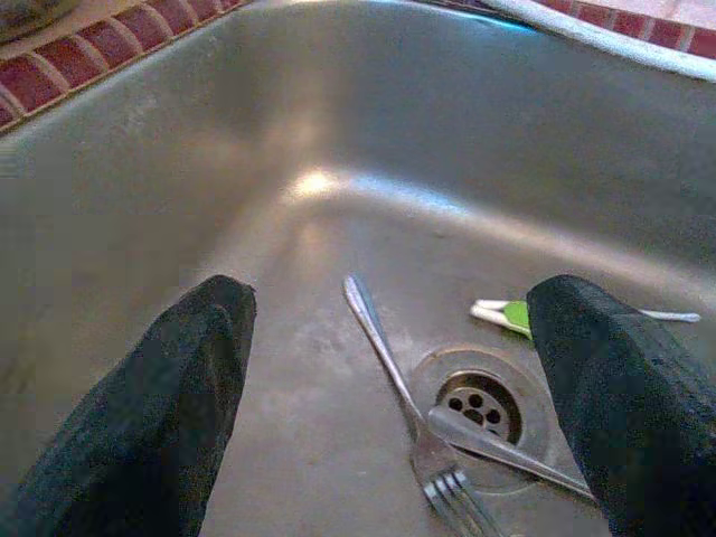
Length of the straight line joining the fork near <394, 375> and the drain near <480, 395>?
A. 2.1 inches
B. 1.3 inches
=> A
What's the distance from my viewpoint to the drain near <480, 395>?
A. 54.2 inches
B. 10.6 inches
C. 31.5 inches
D. 18.3 inches
=> B
Which sits further from the lens, the fork near <394, 375> or point <554, 344>?
A. point <554, 344>
B. the fork near <394, 375>
=> B
Work out how far point <622, 416> is from the camera's viewpoint.
A. 12.7 inches
B. 2.7 inches
C. 5.8 inches
=> B
Seen from the camera, which is farther off, point <243, 257> or point <634, 501>?
A. point <243, 257>
B. point <634, 501>
=> A
Give me the range from the camera to point <245, 44>.
A. 92.8 inches
B. 20.3 inches
C. 43.4 inches
D. 9.5 inches
=> D
